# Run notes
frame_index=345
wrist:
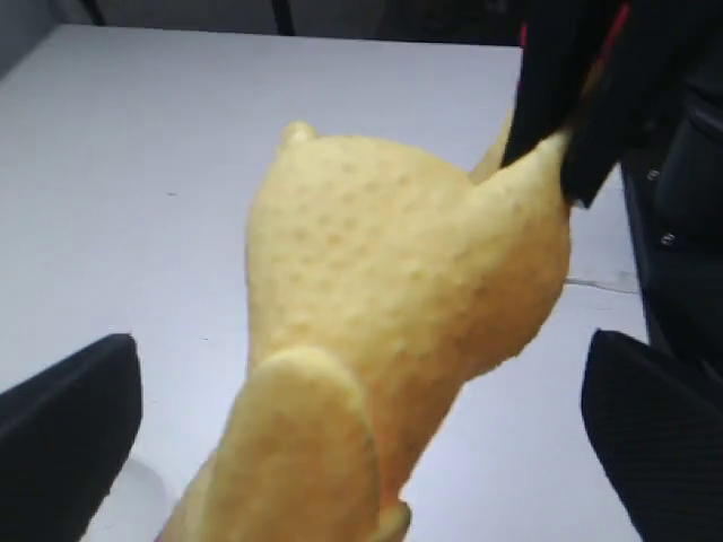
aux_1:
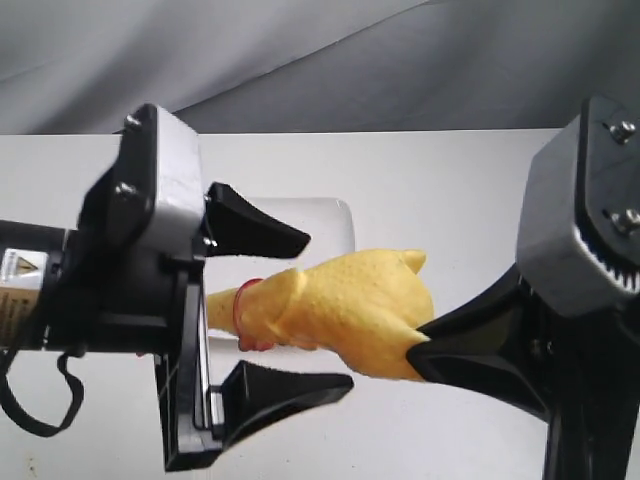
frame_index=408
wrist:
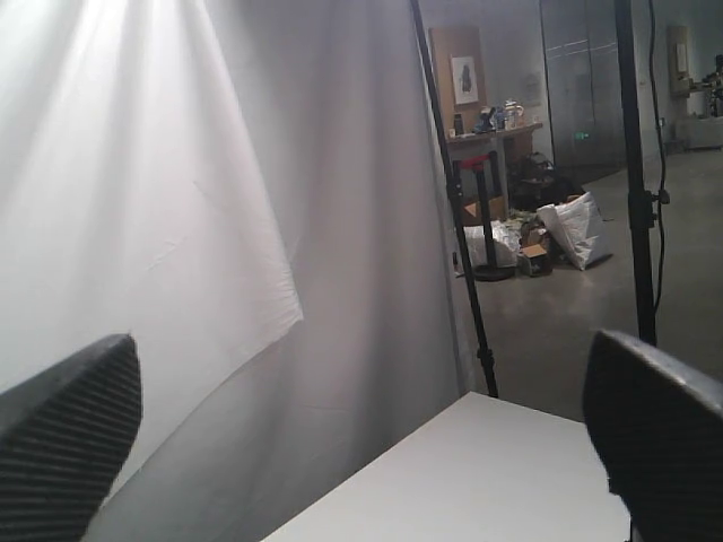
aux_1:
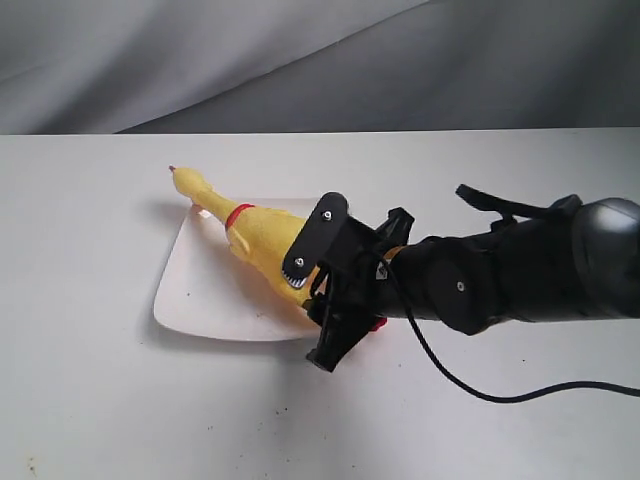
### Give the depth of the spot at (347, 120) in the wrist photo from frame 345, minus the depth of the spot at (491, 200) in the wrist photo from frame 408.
-307.9 centimeters

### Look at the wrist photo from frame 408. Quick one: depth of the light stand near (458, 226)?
117.0 centimeters

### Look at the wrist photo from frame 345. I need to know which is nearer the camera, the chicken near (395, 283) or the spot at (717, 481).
the spot at (717, 481)

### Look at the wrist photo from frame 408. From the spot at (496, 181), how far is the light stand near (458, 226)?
257.3 centimeters

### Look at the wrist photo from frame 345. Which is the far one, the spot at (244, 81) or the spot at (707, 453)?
the spot at (244, 81)

